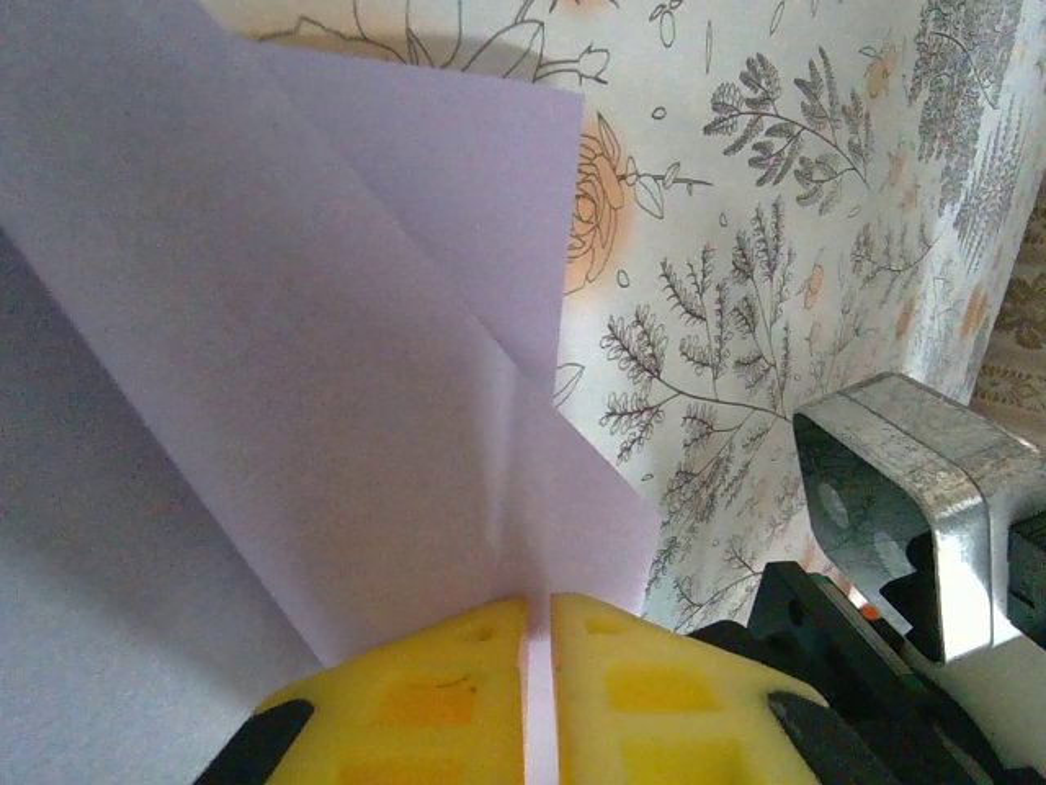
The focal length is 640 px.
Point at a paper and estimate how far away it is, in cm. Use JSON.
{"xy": [397, 483], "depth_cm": 8.1}
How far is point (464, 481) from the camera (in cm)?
8.6
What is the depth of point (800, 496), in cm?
24.4
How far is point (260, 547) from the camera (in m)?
0.07
